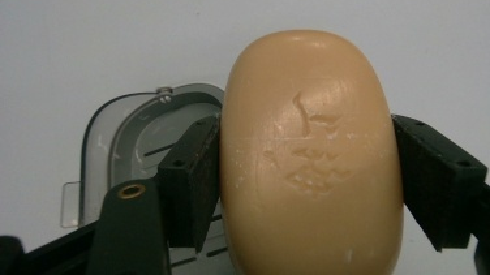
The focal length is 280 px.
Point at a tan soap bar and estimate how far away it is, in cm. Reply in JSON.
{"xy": [312, 196], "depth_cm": 7.5}
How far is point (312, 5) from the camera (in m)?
0.276
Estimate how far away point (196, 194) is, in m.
0.070
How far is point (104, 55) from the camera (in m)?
0.240
